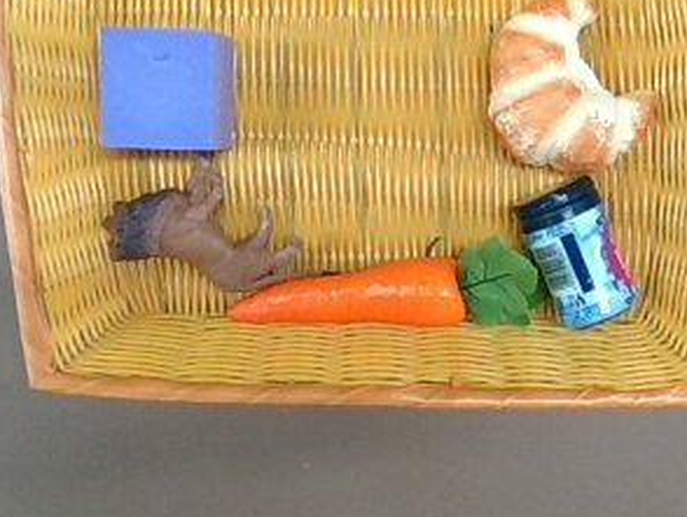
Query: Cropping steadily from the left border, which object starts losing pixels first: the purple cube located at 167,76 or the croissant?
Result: The purple cube.
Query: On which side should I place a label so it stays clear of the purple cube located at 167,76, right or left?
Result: Right.
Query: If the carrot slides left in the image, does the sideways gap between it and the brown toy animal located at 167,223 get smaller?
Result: Yes.
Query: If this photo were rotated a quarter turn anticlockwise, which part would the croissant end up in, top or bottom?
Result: Top.
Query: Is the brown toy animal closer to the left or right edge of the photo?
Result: Left.
